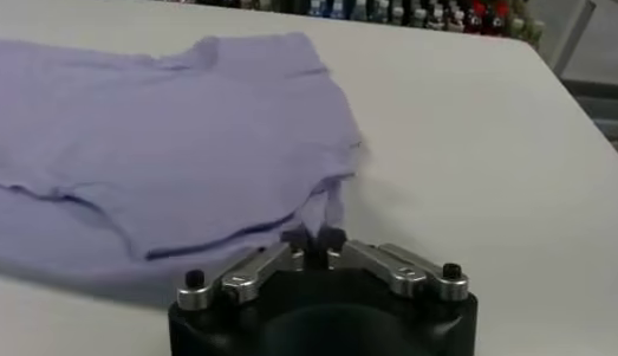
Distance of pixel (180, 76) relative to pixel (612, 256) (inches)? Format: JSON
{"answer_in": 18.1}
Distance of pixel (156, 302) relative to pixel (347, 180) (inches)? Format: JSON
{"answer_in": 7.1}
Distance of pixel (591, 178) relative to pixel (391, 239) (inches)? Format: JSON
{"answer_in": 8.9}
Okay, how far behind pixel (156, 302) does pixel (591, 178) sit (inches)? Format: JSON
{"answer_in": 4.6}
